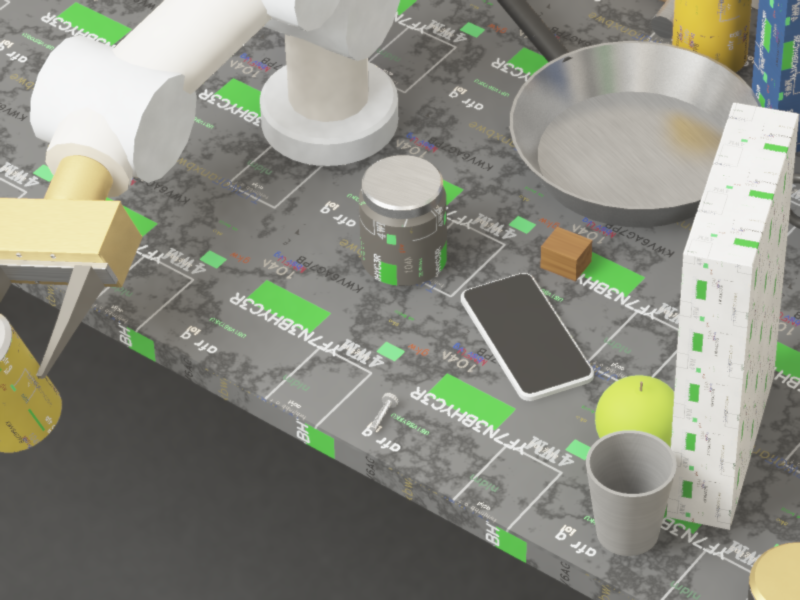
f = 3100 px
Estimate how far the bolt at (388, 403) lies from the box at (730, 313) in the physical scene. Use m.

Looks like 0.39 metres.

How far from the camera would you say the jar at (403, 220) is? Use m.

Roughly 2.76 metres.

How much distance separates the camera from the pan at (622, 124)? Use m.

About 2.97 metres.

